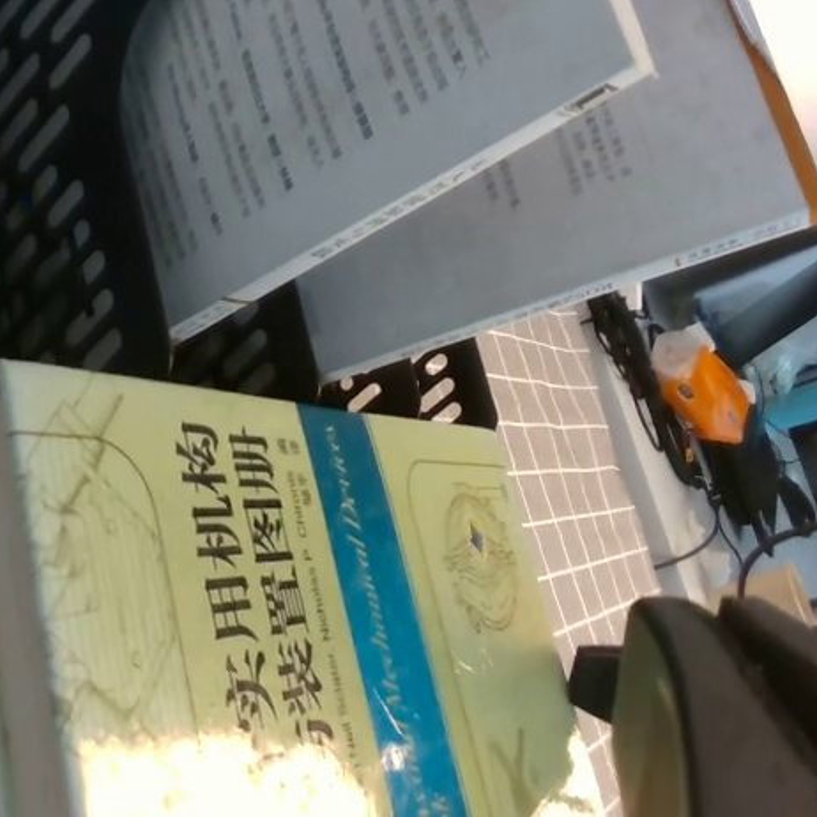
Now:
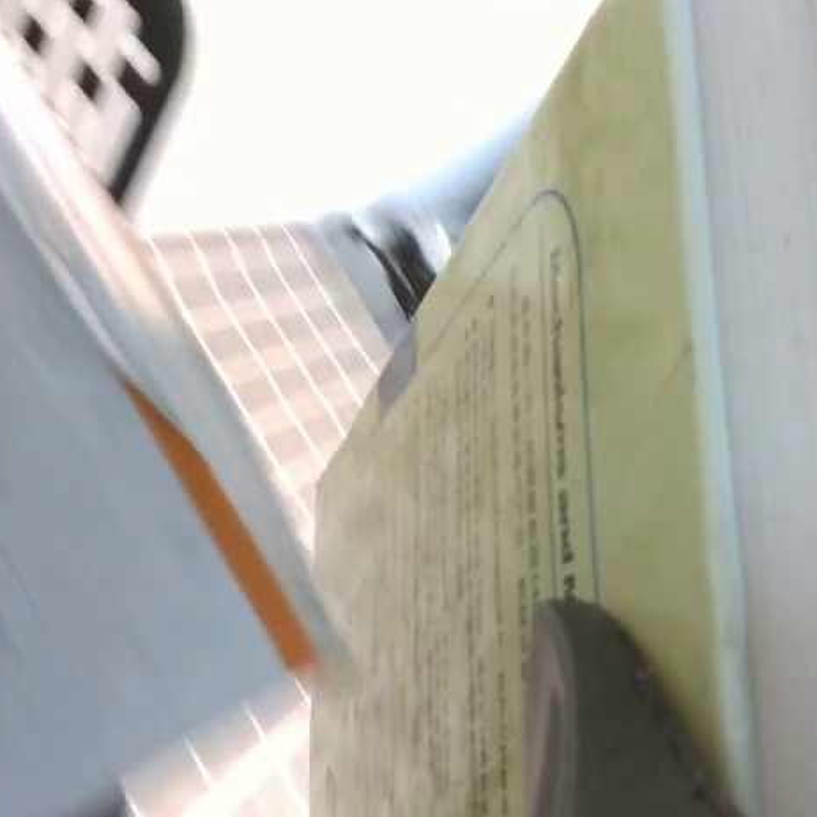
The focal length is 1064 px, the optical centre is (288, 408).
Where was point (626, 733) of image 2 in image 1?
on the gripper
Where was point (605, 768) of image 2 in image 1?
on the gripper
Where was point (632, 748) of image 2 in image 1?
on the gripper
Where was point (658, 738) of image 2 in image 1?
on the gripper
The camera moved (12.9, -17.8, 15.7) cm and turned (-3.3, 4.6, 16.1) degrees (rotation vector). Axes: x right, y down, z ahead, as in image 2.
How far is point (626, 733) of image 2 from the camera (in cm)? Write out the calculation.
Match in image 1: it moves with the camera, so can't triangulate
Estimated depth ≈ 8.2 cm
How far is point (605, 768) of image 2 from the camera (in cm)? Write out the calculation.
Match in image 1: it moves with the camera, so can't triangulate
Estimated depth ≈ 7.7 cm
